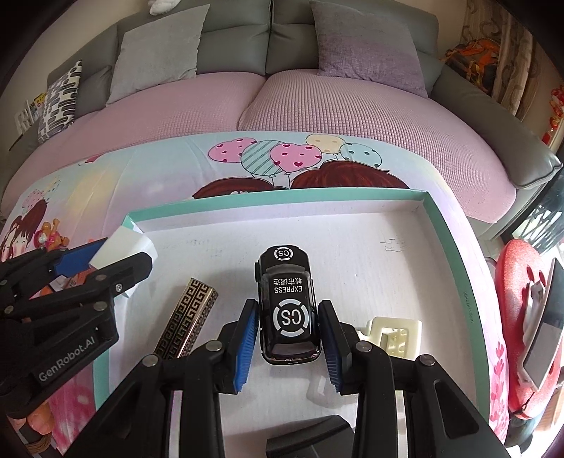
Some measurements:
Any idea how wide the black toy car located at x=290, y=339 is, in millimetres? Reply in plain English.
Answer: Close to 28 mm.
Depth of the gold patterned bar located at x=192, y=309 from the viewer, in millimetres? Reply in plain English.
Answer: That's 133 mm.
